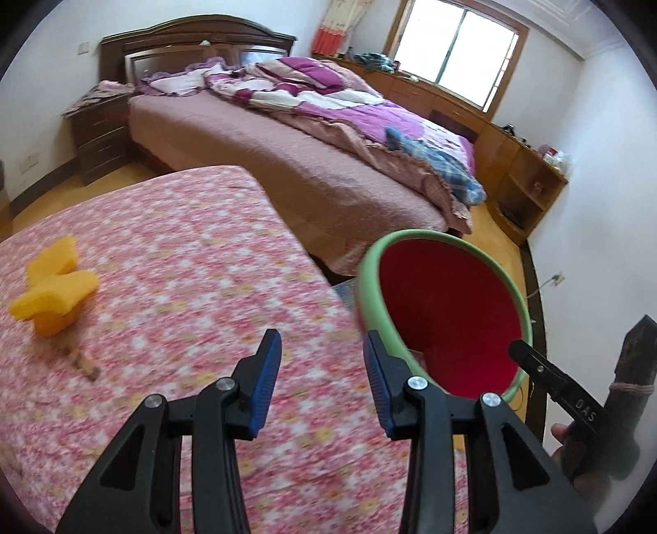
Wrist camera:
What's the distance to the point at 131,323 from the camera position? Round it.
16cm
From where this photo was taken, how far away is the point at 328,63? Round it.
126cm
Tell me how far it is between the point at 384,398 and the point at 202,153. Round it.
104cm
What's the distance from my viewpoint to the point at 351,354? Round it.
20cm
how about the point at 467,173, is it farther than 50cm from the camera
yes
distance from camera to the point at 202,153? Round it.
83cm
